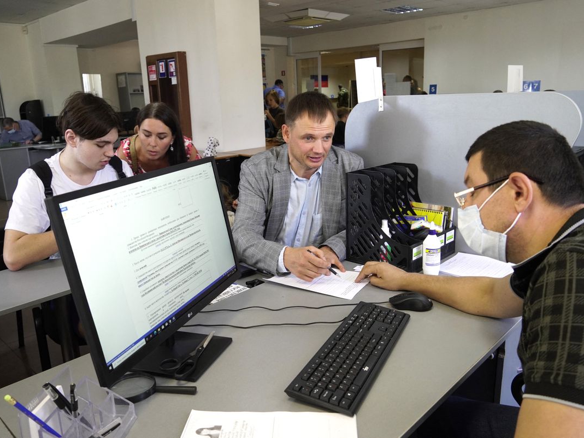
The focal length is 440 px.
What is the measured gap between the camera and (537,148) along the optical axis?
91 cm

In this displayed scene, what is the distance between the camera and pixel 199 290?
1103mm

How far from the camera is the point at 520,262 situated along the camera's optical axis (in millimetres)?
1004

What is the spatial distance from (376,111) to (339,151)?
0.85 ft

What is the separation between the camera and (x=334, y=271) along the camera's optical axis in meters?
1.56

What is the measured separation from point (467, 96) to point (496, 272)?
2.29 feet

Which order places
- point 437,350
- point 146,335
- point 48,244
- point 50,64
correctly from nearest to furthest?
point 146,335 → point 437,350 → point 48,244 → point 50,64

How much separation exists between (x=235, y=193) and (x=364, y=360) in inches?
141

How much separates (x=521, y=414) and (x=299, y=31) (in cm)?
1059

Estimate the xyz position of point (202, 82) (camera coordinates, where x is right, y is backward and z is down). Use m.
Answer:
(-1.04, -5.15, -1.60)

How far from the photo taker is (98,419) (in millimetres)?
837

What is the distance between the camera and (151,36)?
18.6 feet

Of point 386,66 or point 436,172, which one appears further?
point 386,66

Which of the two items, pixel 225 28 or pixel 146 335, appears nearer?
pixel 146 335

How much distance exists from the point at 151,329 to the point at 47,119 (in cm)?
805

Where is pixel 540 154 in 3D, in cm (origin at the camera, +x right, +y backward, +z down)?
(51, -90, -13)

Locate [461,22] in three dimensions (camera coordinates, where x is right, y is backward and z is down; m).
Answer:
(3.33, -8.59, -3.86)

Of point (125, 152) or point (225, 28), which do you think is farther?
point (225, 28)

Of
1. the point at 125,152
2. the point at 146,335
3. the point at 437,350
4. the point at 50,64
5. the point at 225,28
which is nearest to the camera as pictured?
the point at 146,335

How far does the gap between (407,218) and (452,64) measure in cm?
832

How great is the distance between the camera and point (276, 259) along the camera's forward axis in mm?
1557

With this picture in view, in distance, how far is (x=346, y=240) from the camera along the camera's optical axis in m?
1.76

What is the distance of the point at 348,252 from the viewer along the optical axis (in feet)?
5.74
